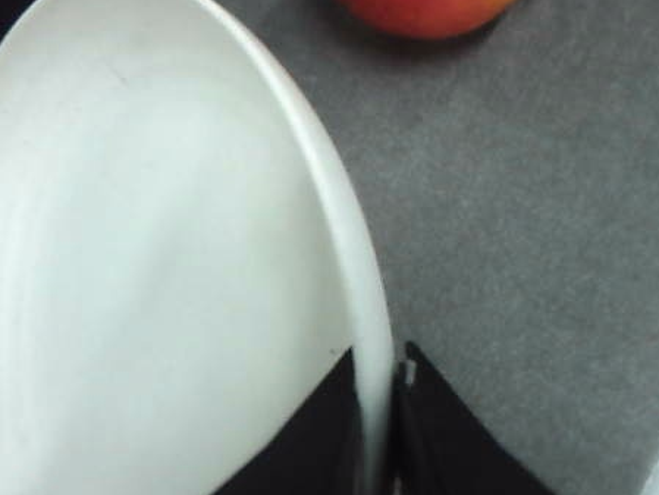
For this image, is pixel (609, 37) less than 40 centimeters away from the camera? Yes.
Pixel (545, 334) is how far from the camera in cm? Approx. 20.7 centimeters.
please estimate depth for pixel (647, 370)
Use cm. Approx. 19.6 centimeters.
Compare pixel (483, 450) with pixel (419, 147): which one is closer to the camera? Pixel (483, 450).
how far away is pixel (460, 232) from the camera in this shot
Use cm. Approx. 22.2 centimeters.
